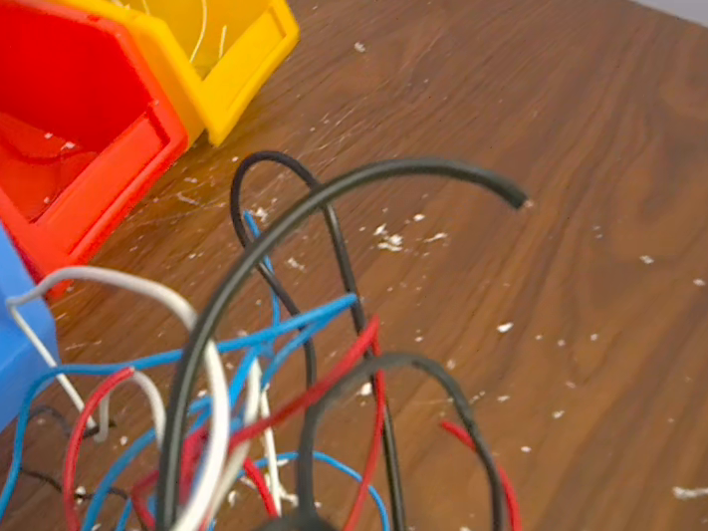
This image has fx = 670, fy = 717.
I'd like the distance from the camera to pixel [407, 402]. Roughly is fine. Approximately 31 cm
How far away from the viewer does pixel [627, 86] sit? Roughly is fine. Approximately 52 cm
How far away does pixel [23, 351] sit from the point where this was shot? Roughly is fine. Approximately 21 cm
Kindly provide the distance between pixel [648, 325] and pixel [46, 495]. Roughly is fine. Approximately 29 cm
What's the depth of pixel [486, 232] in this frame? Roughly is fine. Approximately 39 cm
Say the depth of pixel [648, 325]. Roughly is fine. Approximately 37 cm
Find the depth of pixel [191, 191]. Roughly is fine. Approximately 36 cm
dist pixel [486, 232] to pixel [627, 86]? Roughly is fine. Approximately 20 cm
